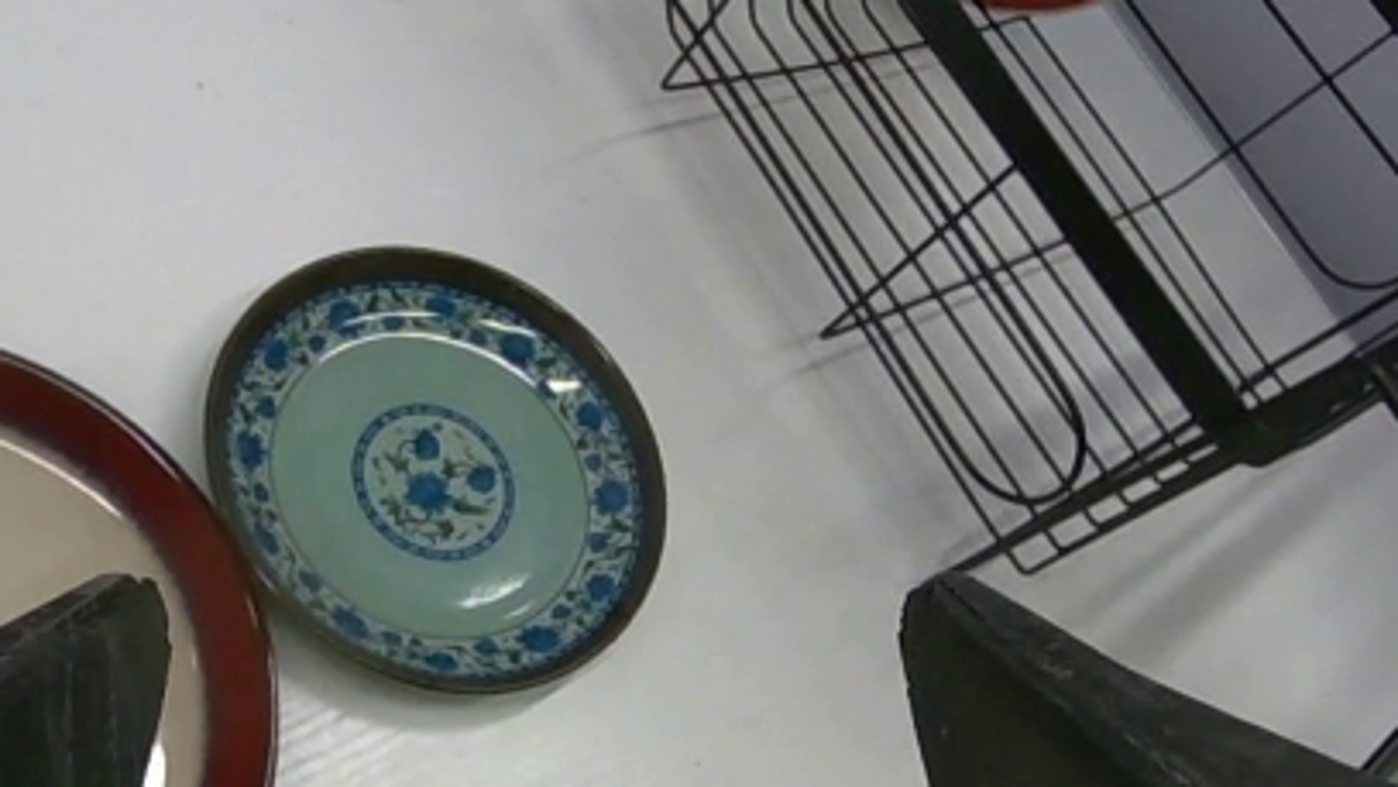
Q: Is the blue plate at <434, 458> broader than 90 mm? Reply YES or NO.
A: YES.
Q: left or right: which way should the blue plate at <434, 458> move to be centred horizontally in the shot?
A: right
